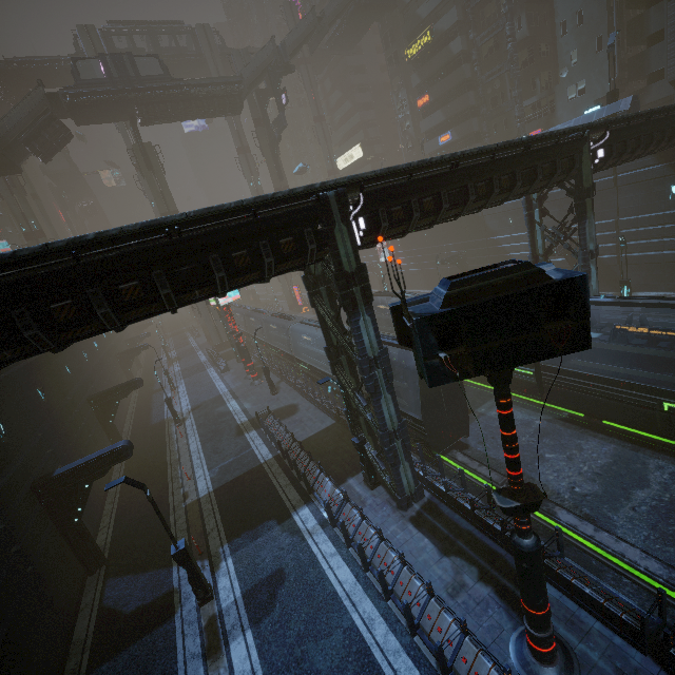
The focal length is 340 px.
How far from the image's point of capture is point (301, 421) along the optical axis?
22.5m

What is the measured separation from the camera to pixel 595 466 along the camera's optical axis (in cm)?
1413

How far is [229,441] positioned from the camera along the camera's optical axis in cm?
2267

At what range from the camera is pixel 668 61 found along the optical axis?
2834 centimetres

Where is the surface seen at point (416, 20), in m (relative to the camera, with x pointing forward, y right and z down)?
(44.38, 10.33, -41.67)

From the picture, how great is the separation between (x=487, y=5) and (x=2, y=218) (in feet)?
258

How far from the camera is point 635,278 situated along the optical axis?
87.9 ft

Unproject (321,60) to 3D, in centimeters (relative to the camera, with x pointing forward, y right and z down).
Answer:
(6228, -302, -5109)

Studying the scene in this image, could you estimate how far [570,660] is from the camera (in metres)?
7.91

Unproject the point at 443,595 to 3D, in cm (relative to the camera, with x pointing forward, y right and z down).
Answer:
(1011, 317, 772)

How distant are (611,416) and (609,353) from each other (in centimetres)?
316

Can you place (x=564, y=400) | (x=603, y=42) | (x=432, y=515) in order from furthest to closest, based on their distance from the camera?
(x=603, y=42), (x=564, y=400), (x=432, y=515)

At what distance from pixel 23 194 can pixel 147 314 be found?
5355 centimetres

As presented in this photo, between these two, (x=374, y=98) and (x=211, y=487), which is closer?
(x=211, y=487)

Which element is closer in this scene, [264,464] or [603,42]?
[264,464]

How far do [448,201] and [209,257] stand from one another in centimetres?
835

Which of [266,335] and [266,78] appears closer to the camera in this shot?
[266,335]

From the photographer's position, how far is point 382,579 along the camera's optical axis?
10.1 metres

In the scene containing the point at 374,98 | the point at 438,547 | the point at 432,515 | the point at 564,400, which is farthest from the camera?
the point at 374,98

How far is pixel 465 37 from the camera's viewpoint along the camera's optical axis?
40.8 metres

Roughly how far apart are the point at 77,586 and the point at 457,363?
18.4m

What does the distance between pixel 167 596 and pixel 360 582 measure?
7.54 metres

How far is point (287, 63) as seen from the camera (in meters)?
40.6
